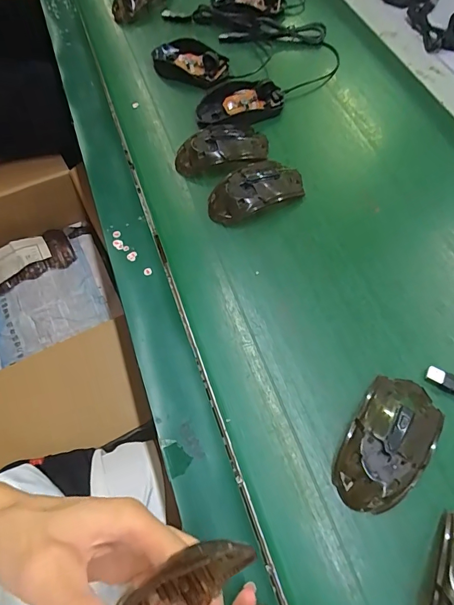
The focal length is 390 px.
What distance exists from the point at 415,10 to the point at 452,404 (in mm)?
599

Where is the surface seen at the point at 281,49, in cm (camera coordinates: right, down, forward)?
(7.7, -35.9, 55.6)

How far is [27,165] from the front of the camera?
0.855 m

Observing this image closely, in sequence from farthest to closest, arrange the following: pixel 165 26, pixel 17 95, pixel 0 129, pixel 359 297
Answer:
pixel 0 129 → pixel 17 95 → pixel 165 26 → pixel 359 297

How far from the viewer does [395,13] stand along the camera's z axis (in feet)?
1.957

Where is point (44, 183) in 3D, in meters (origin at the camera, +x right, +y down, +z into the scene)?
(-0.374, -0.245, 0.804)

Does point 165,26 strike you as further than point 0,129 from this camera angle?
No

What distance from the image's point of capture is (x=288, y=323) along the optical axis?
37.1 cm

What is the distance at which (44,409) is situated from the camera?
699 mm

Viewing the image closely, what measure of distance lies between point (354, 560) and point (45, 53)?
99.0 centimetres

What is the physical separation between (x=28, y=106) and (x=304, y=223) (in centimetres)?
90.2

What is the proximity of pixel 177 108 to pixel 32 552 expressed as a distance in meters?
0.508

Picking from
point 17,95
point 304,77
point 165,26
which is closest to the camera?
point 304,77

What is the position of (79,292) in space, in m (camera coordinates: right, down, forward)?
(-0.311, -0.021, 0.831)

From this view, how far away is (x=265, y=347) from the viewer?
36.2 cm

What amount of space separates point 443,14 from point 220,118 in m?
0.406

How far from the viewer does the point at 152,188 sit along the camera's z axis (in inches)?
18.14

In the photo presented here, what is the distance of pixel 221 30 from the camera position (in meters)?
0.592

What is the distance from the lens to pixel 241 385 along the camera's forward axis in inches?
13.53

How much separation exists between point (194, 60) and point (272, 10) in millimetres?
168

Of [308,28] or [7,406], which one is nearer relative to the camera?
[308,28]

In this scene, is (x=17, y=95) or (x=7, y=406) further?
(x=17, y=95)

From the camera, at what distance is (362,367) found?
35.1cm
